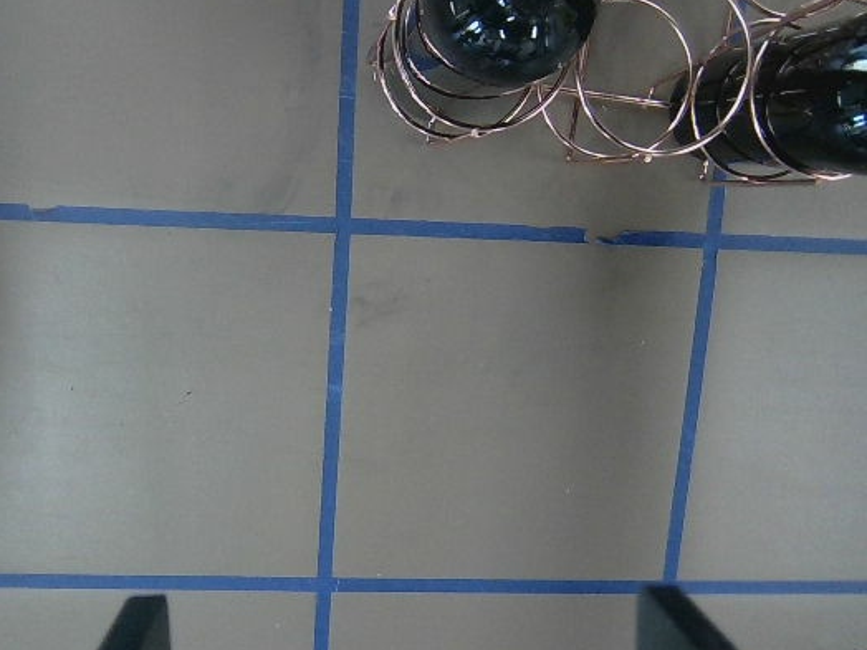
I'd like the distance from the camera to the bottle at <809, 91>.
33.5 cm.
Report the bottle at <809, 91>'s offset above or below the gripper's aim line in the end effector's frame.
Up 14.4 cm.
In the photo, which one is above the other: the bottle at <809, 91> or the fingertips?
The bottle at <809, 91>.
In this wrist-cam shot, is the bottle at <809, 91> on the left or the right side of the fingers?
Right.
